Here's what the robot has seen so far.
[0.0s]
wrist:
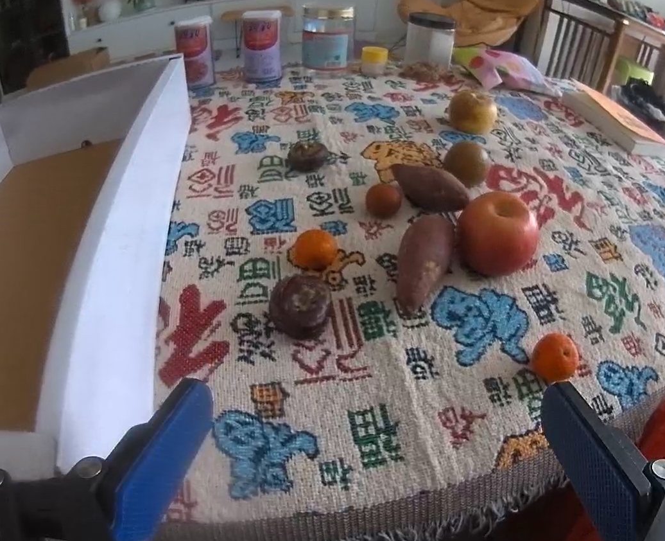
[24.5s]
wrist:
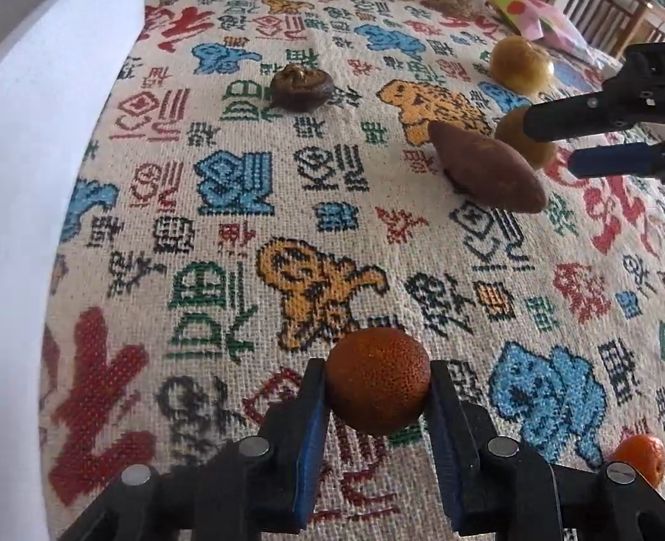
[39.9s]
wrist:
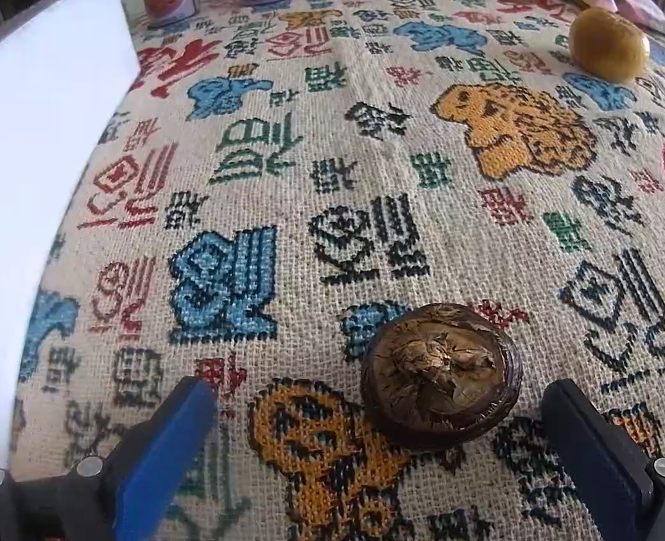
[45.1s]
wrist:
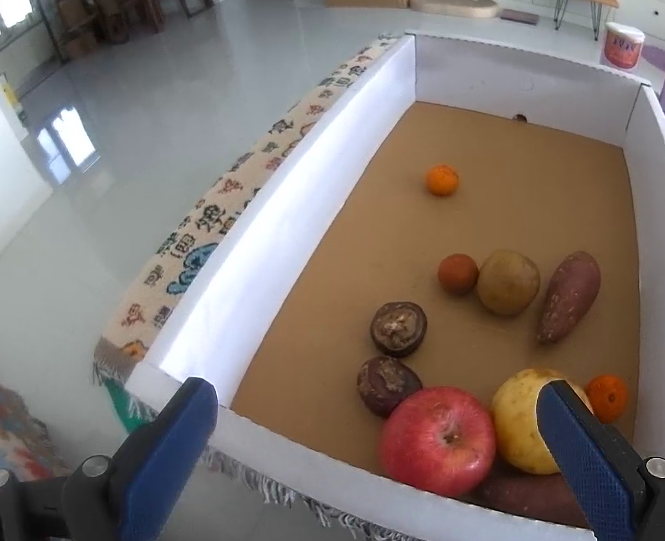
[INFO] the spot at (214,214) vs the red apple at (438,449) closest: The red apple at (438,449)
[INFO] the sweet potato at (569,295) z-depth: 25 centimetres
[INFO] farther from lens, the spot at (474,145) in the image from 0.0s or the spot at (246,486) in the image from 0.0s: The spot at (474,145) in the image from 0.0s
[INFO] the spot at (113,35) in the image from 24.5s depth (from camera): 22 centimetres
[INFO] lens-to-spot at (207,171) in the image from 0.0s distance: 41 centimetres
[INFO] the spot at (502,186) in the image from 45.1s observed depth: 37 centimetres
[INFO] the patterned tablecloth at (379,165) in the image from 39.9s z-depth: 17 centimetres
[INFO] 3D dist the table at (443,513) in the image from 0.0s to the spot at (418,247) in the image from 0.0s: 18 centimetres
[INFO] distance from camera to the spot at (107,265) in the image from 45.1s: 126 centimetres
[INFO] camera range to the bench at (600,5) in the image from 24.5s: 142 centimetres
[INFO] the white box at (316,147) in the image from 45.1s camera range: 30 centimetres
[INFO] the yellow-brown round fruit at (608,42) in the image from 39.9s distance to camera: 19 centimetres
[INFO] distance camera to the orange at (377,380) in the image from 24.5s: 10 centimetres
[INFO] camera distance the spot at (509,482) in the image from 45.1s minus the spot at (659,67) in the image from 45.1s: -134 centimetres
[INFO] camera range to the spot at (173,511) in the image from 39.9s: 10 centimetres
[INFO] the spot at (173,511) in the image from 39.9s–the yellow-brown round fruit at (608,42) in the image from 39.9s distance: 35 centimetres
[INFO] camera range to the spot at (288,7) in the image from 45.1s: 276 centimetres
